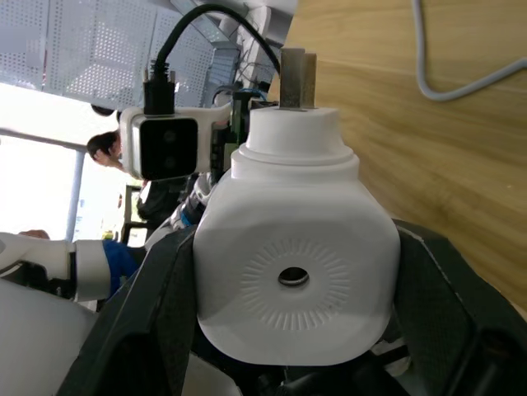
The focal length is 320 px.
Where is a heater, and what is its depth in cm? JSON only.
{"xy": [294, 272], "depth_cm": 8.9}
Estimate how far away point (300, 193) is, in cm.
7.9
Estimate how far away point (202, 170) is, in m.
0.234
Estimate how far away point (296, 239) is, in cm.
8.1
